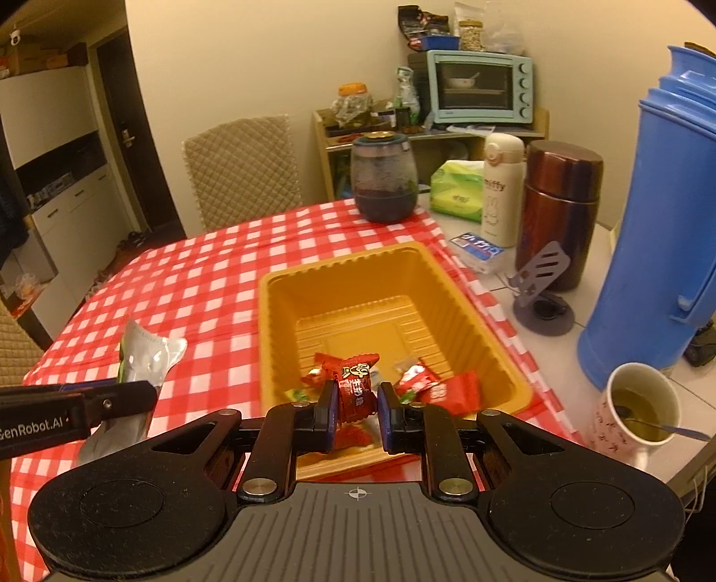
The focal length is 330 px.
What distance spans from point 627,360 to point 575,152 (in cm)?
26.6

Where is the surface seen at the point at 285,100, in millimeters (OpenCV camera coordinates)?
(-303, -881, 1188)

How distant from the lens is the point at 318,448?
89 millimetres

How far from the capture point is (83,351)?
0.444m

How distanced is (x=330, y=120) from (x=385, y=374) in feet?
3.759

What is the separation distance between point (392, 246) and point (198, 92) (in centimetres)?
129.5

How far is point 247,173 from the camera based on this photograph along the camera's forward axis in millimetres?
1161

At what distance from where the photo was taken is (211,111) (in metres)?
1.155

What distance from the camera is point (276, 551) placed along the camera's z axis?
1.59 inches

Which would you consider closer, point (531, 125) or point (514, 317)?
point (514, 317)

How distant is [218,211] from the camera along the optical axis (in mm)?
1208

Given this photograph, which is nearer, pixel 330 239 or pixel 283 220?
pixel 330 239

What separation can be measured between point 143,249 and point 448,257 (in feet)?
9.786

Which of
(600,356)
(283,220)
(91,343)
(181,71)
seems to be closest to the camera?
(600,356)

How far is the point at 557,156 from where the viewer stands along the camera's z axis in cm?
32.5

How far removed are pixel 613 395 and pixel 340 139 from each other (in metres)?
1.106

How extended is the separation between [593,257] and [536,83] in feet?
3.296

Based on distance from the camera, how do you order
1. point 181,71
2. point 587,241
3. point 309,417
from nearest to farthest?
point 309,417 < point 587,241 < point 181,71

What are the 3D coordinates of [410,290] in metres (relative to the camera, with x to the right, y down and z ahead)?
(0.070, -0.026, 0.440)

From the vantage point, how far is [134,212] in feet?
8.686

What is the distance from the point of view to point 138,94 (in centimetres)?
207.0

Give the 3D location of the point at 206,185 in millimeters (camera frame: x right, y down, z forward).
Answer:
(-585, -481, 1139)

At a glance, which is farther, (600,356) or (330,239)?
(330,239)
